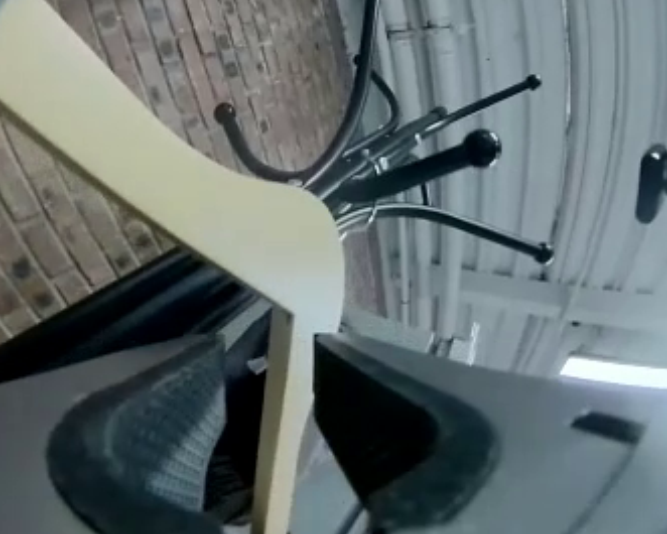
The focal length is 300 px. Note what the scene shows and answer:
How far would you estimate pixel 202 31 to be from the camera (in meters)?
0.55

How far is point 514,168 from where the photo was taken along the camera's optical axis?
60.97 inches

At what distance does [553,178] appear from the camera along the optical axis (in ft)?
4.87

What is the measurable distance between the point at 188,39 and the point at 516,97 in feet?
5.00

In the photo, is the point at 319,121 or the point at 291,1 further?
the point at 319,121

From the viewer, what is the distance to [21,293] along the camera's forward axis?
38.9cm

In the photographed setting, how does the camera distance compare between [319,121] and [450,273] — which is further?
[450,273]

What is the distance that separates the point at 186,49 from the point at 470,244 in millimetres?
1954

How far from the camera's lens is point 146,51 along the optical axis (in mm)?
450

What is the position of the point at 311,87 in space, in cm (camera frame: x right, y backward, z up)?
(-6.1, -97.7, 64.7)

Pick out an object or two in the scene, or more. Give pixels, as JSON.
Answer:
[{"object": "hanger", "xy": [164, 180]}]

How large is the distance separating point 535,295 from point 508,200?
2.057 feet

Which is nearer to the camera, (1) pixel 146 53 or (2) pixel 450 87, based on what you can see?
(1) pixel 146 53

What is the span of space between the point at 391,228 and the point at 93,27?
164.6cm

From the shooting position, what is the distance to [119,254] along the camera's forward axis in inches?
21.48

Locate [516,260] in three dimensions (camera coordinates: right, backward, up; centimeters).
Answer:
(118.5, -192.4, -0.4)

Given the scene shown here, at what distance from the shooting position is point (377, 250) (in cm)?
183.6

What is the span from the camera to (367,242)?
5.485 feet
